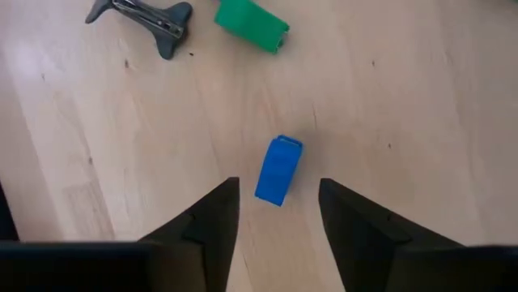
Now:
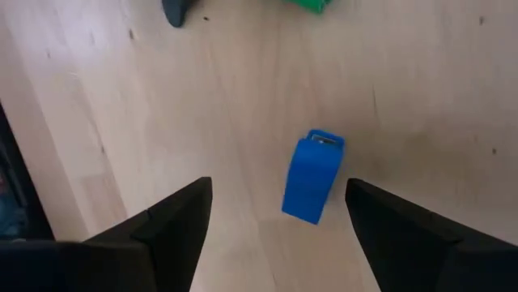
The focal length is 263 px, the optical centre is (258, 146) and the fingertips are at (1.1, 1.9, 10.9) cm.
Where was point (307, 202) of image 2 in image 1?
[274, 188]
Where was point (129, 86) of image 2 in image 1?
[121, 105]
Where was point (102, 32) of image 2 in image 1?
[100, 61]
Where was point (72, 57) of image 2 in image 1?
[67, 80]
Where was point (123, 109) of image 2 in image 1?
[114, 124]
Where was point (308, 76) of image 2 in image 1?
[268, 98]
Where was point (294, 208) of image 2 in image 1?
[264, 193]
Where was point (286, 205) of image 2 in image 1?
[258, 191]
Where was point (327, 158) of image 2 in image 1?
[291, 154]
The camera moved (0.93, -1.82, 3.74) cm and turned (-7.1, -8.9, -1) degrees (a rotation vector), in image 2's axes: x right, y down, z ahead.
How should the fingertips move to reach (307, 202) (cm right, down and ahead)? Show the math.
In image 1: (274, 188)
Lens distortion: small
Corrected for the turn = (274, 188) rotated by (7.1, 8.9, 1) degrees = (315, 156)
Shift in y = 156 − 202 = -46 px
Pixels from centre = 156 − 146 = 10 px
Depth = (focal length × move down − pixels from centre × move ahead) ÷ shift = (263 × (-1.82) − 10 × 3.74) ÷ (-46) = (-478.66 − 37.4) ÷ (-46) = -516.06 ÷ (-46) = 11.2 cm
Right of the camera = (x − centre x) × depth ÷ focal length = (307 − 258) × 11.2 ÷ 263 = 2.1 cm
Down from the camera = (y − centre y) × depth ÷ focal length = (202 − 146) × 11.2 ÷ 263 = 2.4 cm
Offset = (right, down, depth) − fingertips = (2.1, 2.4, 11.2) − (1.1, 1.9, 10.9) = (1.0, 0.5, 0.3) cm
Is that point where the fingertips would close? yes
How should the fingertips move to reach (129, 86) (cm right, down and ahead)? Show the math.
In image 1: (121, 105)
Lens distortion: small
Corrected for the turn = (121, 105) rotated by (7.1, 8.9, 1) degrees = (168, 73)
Shift in x = 168 − 129 = 39 px
Pixels from centre = 168 − 258 = -90 px
Depth = (focal length × move right − pixels from centre × move ahead) ÷ shift = (263 × 0.93 − (-90) × 3.74) ÷ 39 = (244.59 − (-336.6)) ÷ 39 = 581.19 ÷ 39 = 14.9 cm
Right of the camera = (x − centre x) × depth ÷ focal length = (129 − 258) × 14.9 ÷ 263 = -7.3 cm
Down from the camera = (y − centre y) × depth ÷ focal length = (86 − 146) × 14.9 ÷ 263 = -3.4 cm
Offset = (right, down, depth) − fingertips = (-7.3, -3.4, 14.9) − (1.1, 1.9, 10.9) = (-8.4, -5.3, 4.0) cm
Is that point where the fingertips would close? no
